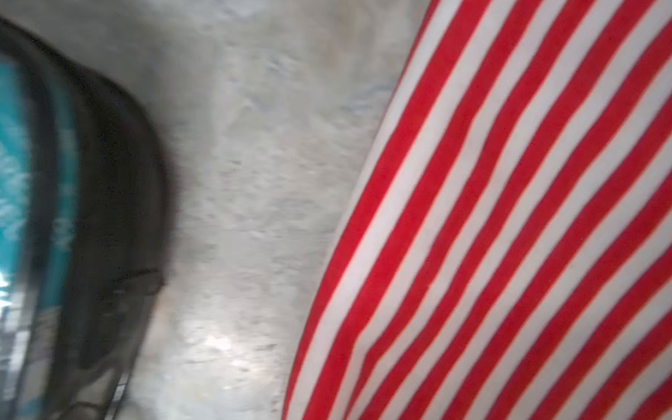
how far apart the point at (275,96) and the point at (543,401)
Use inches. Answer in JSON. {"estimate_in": 4.1}
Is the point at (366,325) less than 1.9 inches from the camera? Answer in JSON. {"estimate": false}
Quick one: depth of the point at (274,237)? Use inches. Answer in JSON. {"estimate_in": 4.6}
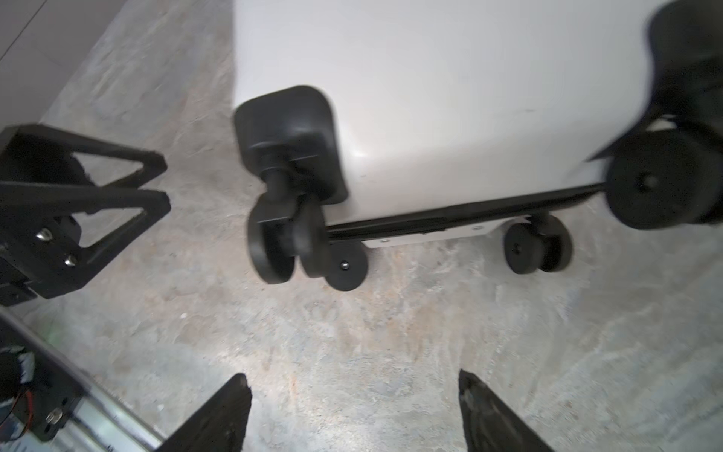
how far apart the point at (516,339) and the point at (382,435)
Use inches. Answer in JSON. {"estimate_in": 7.8}
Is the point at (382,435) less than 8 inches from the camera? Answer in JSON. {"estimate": false}
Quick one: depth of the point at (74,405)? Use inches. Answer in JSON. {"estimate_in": 13.4}
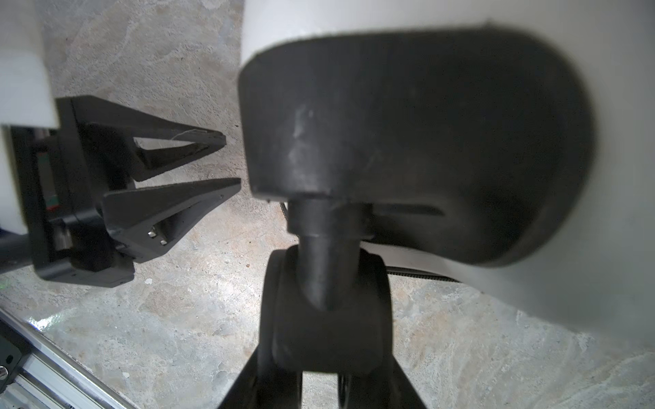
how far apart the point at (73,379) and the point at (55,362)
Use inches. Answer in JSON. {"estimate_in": 1.2}
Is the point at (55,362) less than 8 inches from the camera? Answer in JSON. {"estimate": false}
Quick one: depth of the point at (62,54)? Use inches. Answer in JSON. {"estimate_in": 10.4}
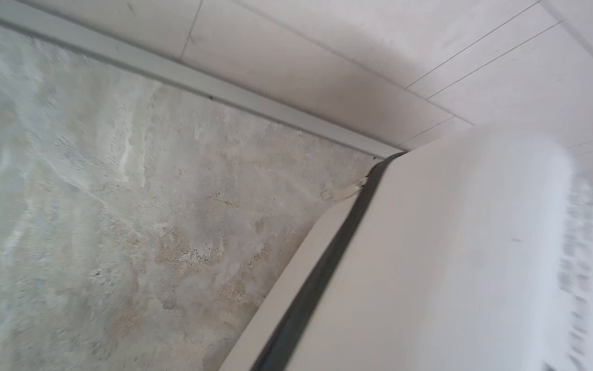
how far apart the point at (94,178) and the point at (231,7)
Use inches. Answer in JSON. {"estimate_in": 6.8}
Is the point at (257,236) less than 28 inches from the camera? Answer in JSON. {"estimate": true}
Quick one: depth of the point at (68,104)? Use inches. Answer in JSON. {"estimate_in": 8.9}
